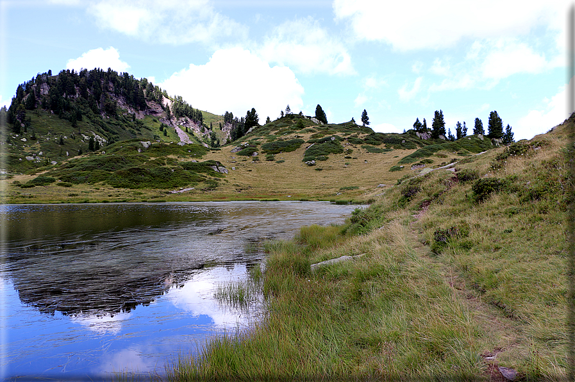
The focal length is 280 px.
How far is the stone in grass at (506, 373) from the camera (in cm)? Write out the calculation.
Endpoints: (498, 369), (517, 373)
Physical span ≈ 26.2 cm
Span in pixels = √((517 - 498)² + (373 - 369)²) = 19 px
Depth = focal length · physical span / span in pixels = 280 · 26.2 / 19 = 386.1 cm
